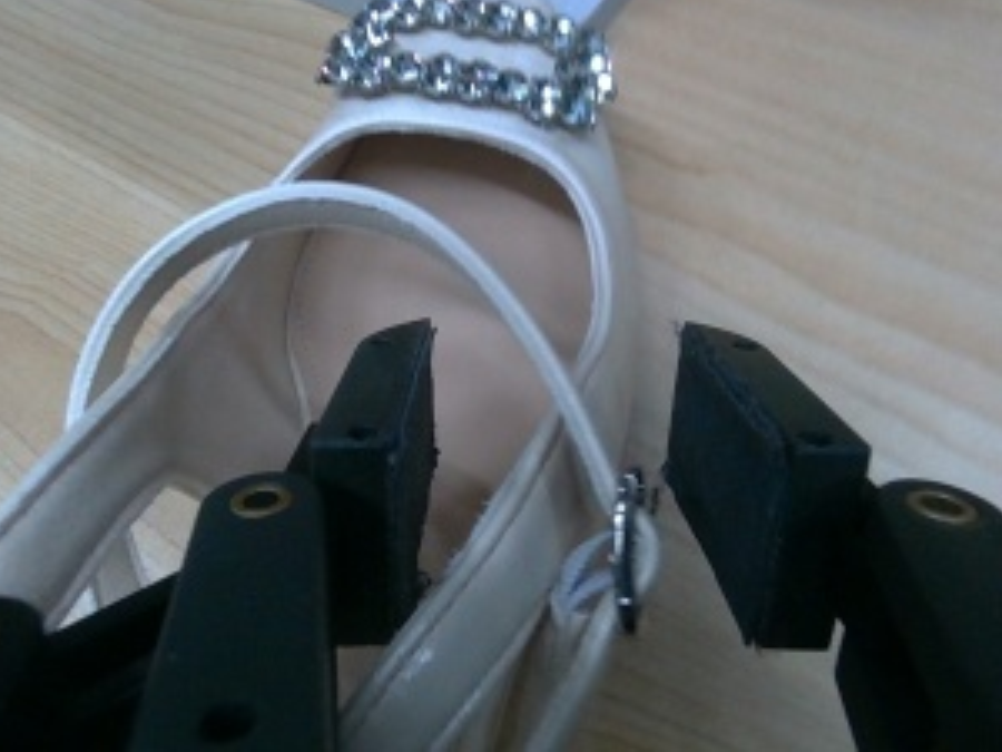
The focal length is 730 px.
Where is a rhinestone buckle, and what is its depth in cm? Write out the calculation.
Pixel: (369, 68)
Opposite edges: (342, 33), (612, 77)
Size in the image = √((612 − 342)² + (77 − 33)²) = 274 px
Actual size ≈ 5.6 cm
Depth = focal length × actual size / size in the image = 730 × 5.6 / 274 = 14.9 cm
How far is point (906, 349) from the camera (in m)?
0.158
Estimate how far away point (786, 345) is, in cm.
16.0
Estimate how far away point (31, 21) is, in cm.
22.3
